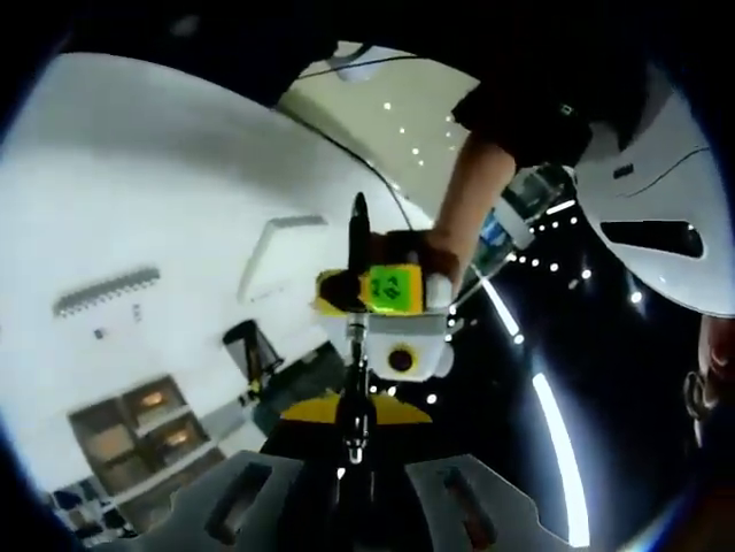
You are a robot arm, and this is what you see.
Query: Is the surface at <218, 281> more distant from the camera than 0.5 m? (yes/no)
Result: no
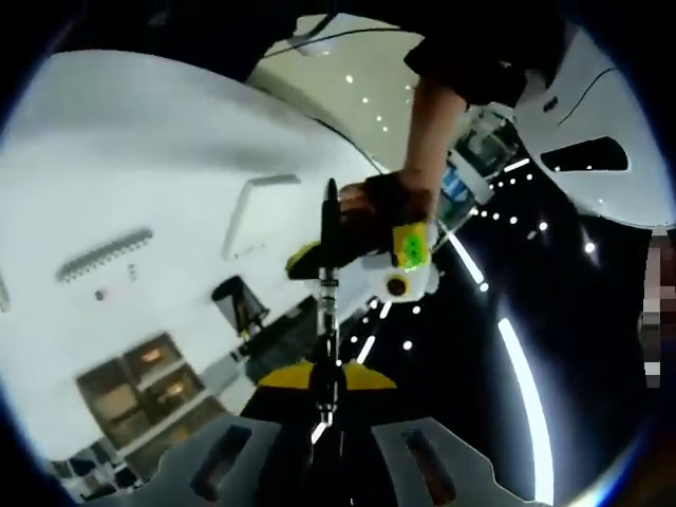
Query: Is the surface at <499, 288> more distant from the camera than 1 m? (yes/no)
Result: yes
